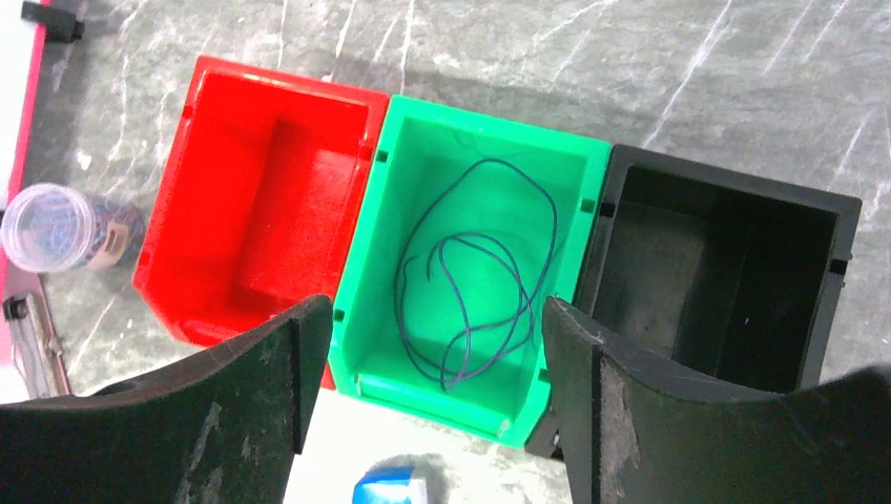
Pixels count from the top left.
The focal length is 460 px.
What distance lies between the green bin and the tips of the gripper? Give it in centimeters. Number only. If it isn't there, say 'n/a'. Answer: 13.5
